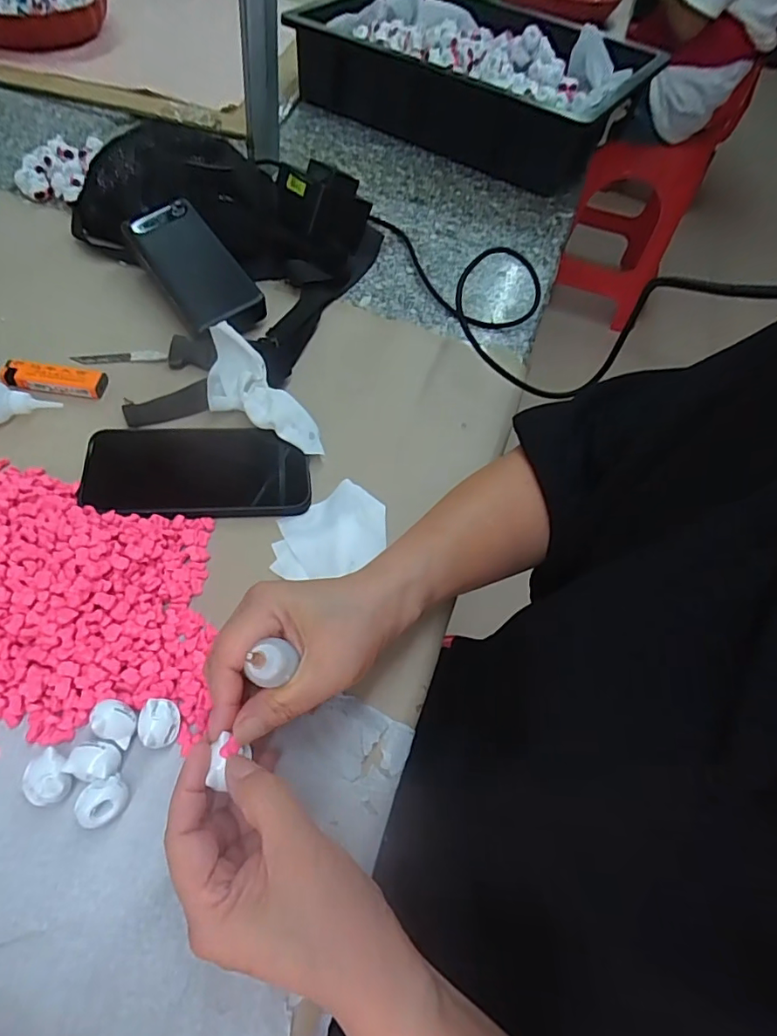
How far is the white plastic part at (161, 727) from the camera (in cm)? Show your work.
Edge pixels: (158, 698), (158, 750)
Real size ≈ 2.8 cm
Apparent size = 750 - 698 = 52 px
Focal length ≈ 530 px
Distance from the camera = focal length × real size / apparent size = 530 × 2.8 / 52 = 28.5 cm
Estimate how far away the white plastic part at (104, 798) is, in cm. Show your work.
Edge pixels: (74, 814), (129, 792)
Real size ≈ 3.0 cm
Apparent size = √((129 - 74)² + (814 - 792)²) = 59 px
Distance from the camera = focal length × real size / apparent size = 530 × 3.0 / 59 = 26.9 cm
